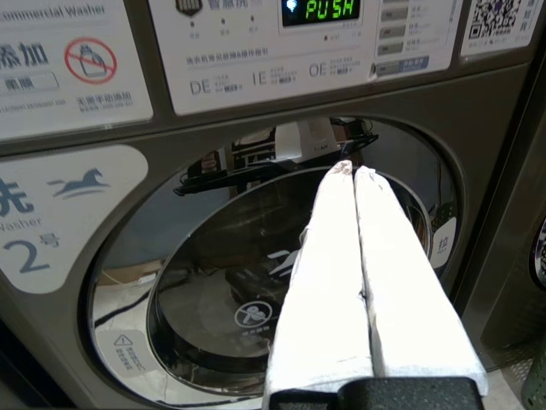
Operator: What depth does the camera see the spot at pixel [293, 67] at?
1) 343 mm 2) 220 mm
Robot: 1
Operator: What distance separates the spot at pixel [283, 46] from the camera?
1) 153 mm 2) 330 mm 3) 713 mm 4) 1543 mm
Robot: 2
Operator: Which one is more distant from the lens: the spot at pixel [248, 87] or the spot at pixel [49, 275]?
1) the spot at pixel [49, 275] 2) the spot at pixel [248, 87]
Robot: 1
Operator: What depth does the camera see the spot at pixel [262, 287] at?
1) 537 mm 2) 318 mm
Robot: 1
Operator: The spot at pixel [110, 288] is how far from the spot at pixel [49, 275]?
1) 129 mm 2) 88 mm 3) 189 mm 4) 61 mm
Robot: 4
Operator: In terms of distance from the camera, does the spot at pixel [239, 152] exceed the spot at pixel [110, 288]?
1) No 2) Yes
Robot: 1
